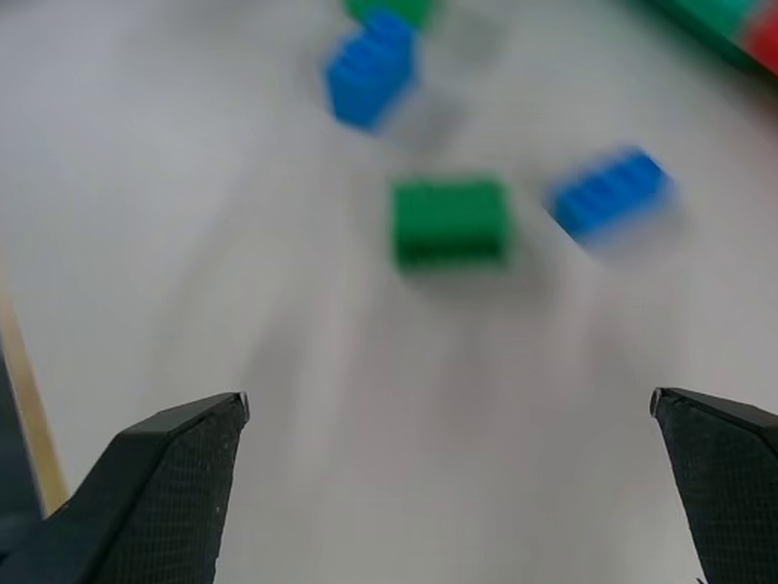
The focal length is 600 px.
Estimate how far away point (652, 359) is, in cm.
15.9
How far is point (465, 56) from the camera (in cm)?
22.5
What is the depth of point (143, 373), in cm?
16.5
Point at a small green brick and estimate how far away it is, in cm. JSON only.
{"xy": [451, 222], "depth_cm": 16.4}
